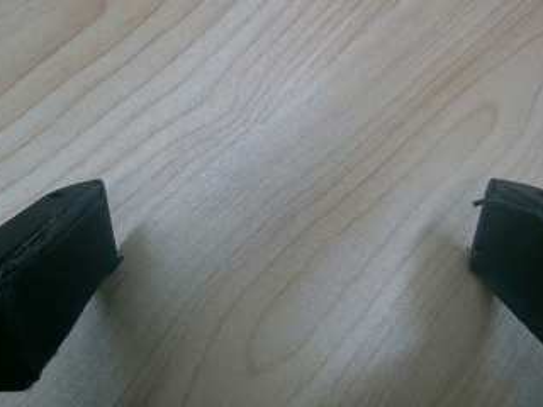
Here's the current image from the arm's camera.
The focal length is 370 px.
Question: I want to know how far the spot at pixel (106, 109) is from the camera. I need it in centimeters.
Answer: 11 cm

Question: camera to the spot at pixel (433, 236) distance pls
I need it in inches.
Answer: 4 in

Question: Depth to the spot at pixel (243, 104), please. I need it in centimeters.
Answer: 11 cm

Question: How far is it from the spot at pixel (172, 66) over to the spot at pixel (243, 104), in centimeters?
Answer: 3 cm

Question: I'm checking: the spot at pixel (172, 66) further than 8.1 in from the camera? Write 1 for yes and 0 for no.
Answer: 0

